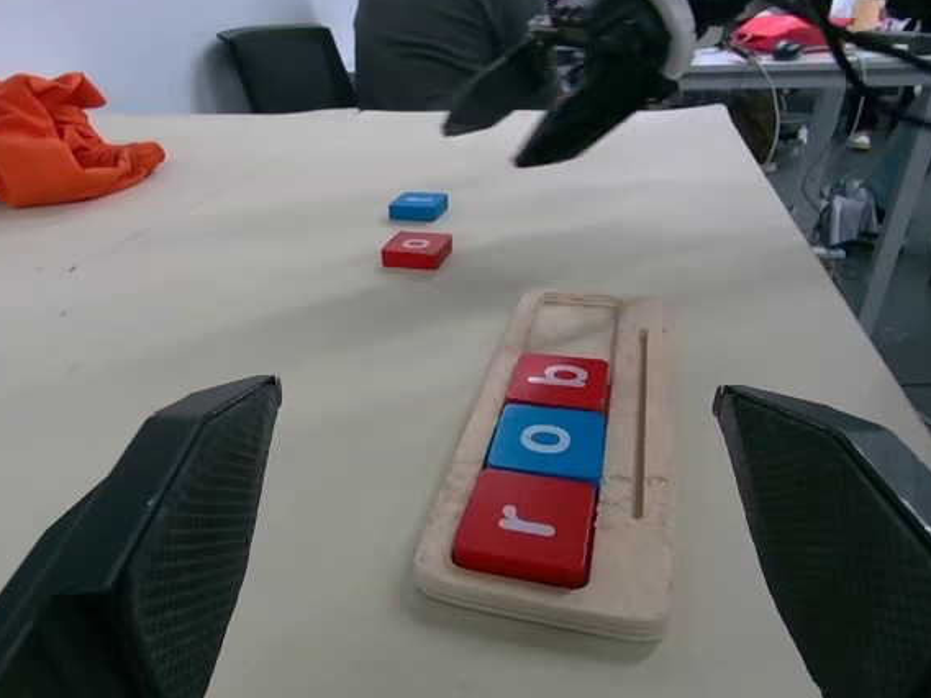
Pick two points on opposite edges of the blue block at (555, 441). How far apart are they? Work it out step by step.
Actual span ≈ 3.1 cm
Edge pixels: (497, 432), (604, 449)
Span in the image = sqrt((604 - 497)^2 + (449 - 432)^2) = 108 px
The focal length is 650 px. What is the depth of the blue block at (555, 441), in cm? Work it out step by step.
Depth = focal length * actual span / span in the image = 650 * 3.1 / 108 = 18.7 cm
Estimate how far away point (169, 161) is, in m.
0.583
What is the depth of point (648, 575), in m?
0.148
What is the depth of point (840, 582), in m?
0.071
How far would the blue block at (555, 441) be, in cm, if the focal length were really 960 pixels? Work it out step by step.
Depth = focal length * actual span / span in the image = 960 * 3.1 / 108 = 27.6 cm
